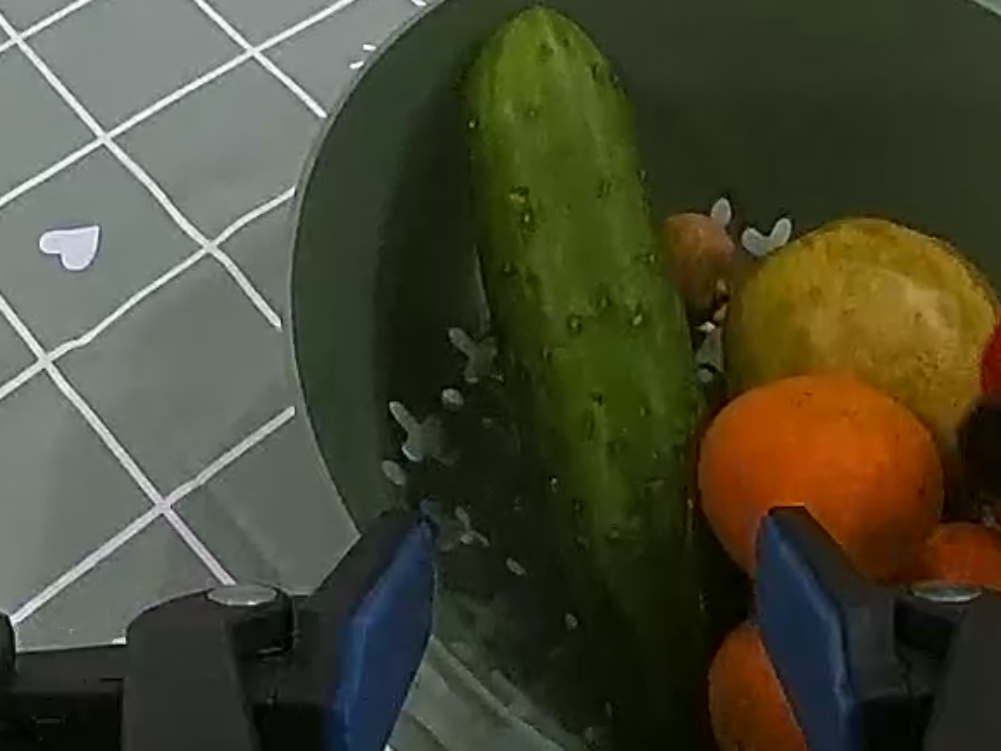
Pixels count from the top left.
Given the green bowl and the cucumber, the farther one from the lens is the green bowl.
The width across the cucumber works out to 3.4cm.
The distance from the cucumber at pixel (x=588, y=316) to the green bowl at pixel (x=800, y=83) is 9.6cm.
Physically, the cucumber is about 14.6cm in length.
